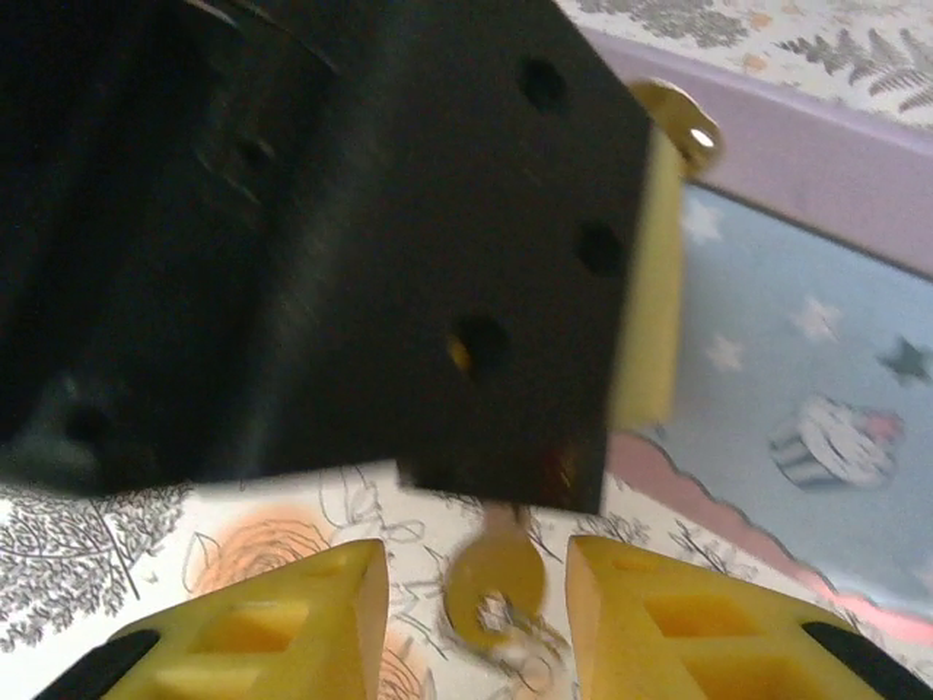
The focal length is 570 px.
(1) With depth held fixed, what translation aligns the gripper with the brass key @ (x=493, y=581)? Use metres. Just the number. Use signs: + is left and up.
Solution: [-0.005, -0.052]
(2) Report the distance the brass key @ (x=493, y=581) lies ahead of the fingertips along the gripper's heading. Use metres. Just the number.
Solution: 0.045
